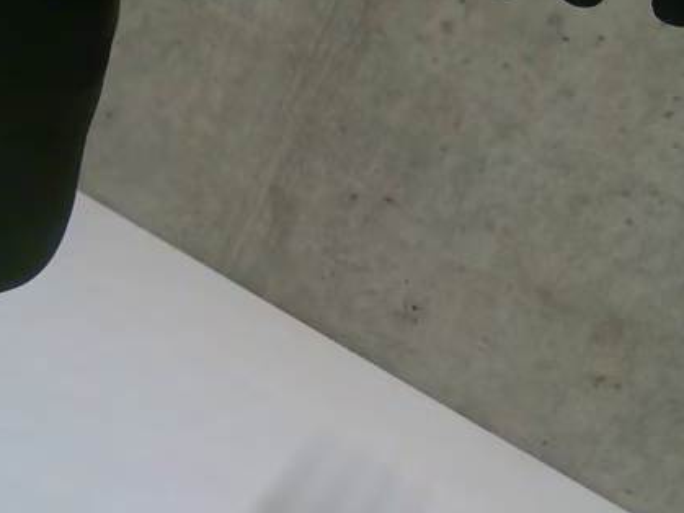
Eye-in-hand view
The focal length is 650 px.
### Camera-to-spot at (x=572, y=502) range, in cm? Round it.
approximately 62 cm

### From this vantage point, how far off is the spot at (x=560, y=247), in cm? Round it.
approximately 63 cm

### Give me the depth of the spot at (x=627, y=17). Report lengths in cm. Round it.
approximately 58 cm

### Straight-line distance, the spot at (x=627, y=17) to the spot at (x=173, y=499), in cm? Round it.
approximately 55 cm

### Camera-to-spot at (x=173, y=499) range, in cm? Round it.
approximately 40 cm

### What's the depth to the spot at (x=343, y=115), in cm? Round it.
approximately 68 cm

